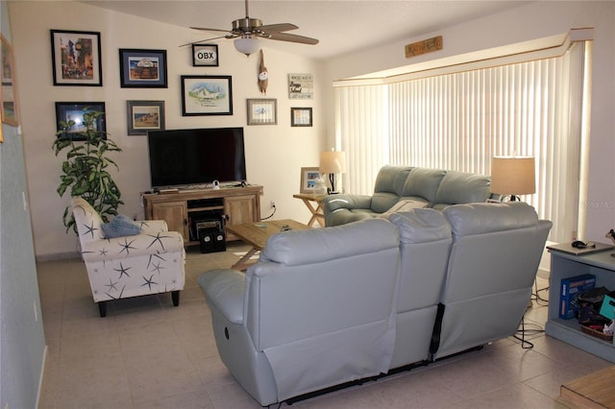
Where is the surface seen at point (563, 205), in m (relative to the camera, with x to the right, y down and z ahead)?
(2.31, 0.01, 4.73)

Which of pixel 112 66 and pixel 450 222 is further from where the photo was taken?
pixel 112 66

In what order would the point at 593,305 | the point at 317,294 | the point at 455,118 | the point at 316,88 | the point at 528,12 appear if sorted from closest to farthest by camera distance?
the point at 317,294 < the point at 593,305 < the point at 528,12 < the point at 455,118 < the point at 316,88

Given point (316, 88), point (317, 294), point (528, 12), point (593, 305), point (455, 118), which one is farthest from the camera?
point (316, 88)

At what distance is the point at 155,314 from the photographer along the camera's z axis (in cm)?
432

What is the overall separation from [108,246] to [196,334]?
984mm

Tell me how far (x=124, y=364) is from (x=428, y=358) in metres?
1.92

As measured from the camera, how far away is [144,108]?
21.7 ft

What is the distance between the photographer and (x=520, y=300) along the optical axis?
3.24 meters

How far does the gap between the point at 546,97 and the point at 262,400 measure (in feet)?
12.6

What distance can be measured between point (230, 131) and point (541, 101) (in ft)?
12.3

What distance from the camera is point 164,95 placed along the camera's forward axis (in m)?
6.70

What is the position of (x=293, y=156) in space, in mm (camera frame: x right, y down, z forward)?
(-202, -704, 7602)

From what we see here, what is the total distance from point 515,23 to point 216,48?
150 inches

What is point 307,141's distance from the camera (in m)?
7.69

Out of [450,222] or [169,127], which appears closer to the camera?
[450,222]

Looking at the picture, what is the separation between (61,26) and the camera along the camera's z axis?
6.09 metres

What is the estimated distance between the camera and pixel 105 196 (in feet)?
20.2

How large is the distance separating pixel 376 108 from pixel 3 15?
5006 mm

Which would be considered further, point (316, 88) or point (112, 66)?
point (316, 88)

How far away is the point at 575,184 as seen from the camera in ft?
14.4

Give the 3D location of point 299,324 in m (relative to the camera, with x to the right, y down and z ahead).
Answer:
(-0.04, 0.58, 2.50)

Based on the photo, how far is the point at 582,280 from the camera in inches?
145
